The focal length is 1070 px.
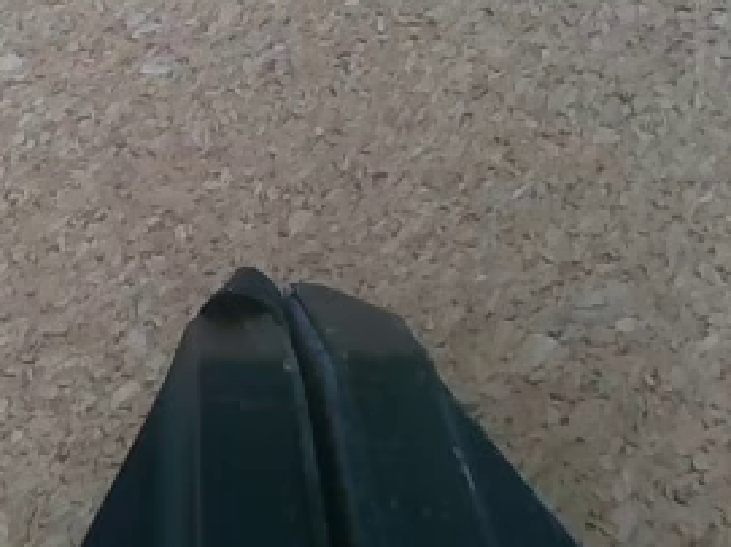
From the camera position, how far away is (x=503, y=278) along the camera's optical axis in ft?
0.373

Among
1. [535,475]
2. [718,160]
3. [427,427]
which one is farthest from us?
[718,160]

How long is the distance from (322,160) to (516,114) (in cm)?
2.3

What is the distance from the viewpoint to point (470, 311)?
4.39 inches

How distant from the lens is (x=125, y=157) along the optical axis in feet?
0.400

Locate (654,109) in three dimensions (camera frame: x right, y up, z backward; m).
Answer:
(0.032, 0.019, -0.128)

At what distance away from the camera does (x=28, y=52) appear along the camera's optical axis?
0.432 feet

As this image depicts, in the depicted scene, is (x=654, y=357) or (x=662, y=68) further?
(x=662, y=68)

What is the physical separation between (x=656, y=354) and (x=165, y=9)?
0.074 meters

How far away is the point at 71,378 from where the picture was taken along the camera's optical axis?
0.346 ft

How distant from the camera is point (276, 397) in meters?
0.079

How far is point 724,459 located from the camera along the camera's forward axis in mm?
103

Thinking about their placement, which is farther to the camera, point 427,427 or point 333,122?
point 333,122

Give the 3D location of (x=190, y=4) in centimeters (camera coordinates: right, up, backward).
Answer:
(-2.3, 3.5, -13.7)

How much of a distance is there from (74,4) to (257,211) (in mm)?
43

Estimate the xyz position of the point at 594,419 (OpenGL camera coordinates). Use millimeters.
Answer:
(21, -14, -105)

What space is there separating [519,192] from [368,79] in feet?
0.078

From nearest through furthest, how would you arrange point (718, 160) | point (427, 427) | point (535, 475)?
point (427, 427)
point (535, 475)
point (718, 160)

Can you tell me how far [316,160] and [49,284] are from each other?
0.109 ft

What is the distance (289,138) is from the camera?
0.407 ft

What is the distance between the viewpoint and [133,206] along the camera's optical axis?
0.387ft
